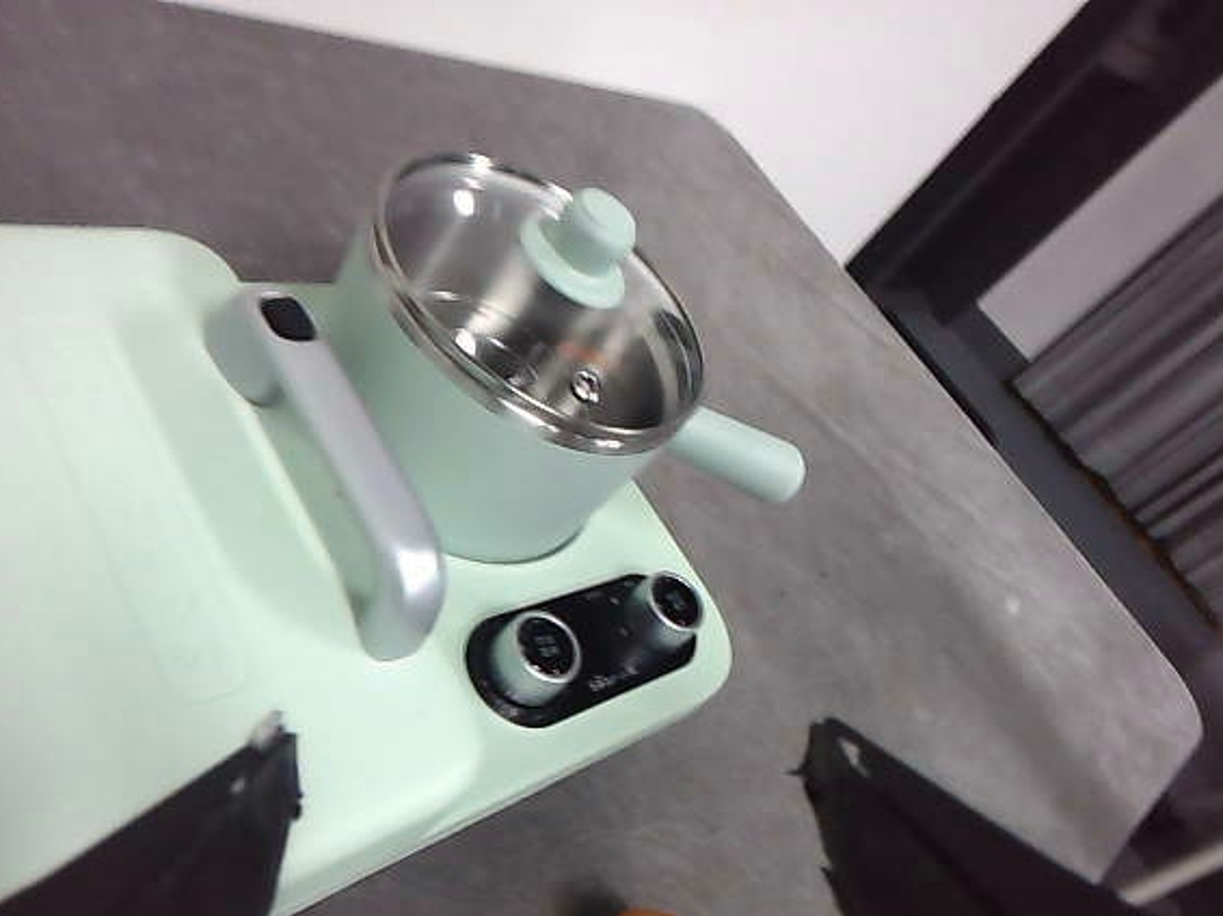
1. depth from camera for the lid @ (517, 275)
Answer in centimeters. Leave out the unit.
39.1
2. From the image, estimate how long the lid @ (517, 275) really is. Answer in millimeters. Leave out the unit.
155
